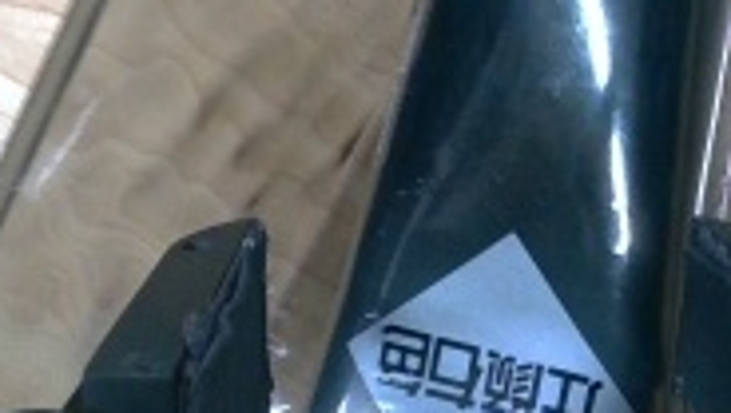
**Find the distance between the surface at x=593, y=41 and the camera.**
~9.1 cm

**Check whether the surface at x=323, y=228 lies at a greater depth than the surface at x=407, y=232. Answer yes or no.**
yes

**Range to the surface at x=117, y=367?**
~7.2 cm

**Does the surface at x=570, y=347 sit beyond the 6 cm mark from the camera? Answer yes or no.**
yes

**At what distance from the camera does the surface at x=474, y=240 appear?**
~9.4 cm

